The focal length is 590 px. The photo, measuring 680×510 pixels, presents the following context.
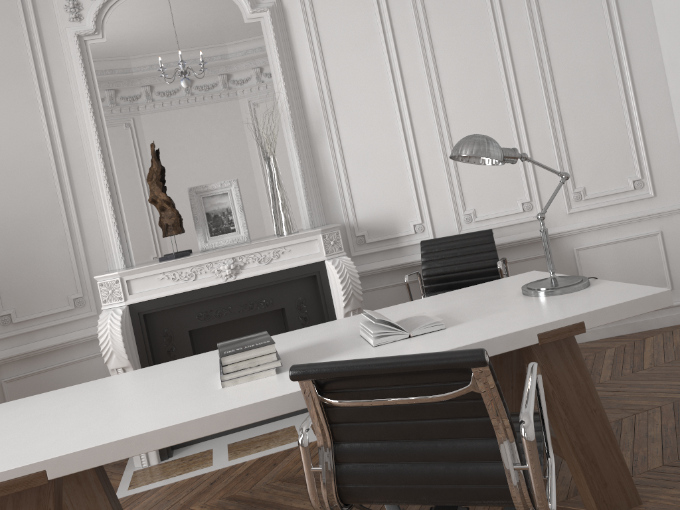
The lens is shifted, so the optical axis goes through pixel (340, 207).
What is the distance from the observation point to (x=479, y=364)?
1229 millimetres

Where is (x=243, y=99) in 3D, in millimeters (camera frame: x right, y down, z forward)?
(-657, -730, 3990)

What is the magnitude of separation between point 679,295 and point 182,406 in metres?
3.54

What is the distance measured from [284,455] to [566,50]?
124 inches

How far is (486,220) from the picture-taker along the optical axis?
407 centimetres

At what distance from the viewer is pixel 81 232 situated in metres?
3.76

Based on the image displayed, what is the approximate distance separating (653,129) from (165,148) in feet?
10.8

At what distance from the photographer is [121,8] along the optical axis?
3842mm

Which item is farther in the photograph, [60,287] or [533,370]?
[60,287]

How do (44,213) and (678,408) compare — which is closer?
(678,408)

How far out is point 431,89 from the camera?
160 inches

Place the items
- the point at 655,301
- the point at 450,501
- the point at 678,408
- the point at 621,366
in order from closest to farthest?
the point at 450,501 < the point at 655,301 < the point at 678,408 < the point at 621,366

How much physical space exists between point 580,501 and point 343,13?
127 inches

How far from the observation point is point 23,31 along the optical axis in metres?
3.70

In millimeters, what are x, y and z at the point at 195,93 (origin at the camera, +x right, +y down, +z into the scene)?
(-965, -758, 3922)

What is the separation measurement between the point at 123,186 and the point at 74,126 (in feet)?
1.62

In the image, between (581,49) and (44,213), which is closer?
(44,213)

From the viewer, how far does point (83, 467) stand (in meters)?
1.65

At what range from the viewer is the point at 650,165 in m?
4.00

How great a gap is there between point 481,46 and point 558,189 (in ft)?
6.24

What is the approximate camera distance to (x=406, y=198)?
4095mm

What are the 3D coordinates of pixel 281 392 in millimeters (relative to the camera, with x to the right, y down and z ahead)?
(-178, 567, 1793)

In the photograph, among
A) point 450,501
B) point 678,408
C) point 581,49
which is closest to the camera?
point 450,501
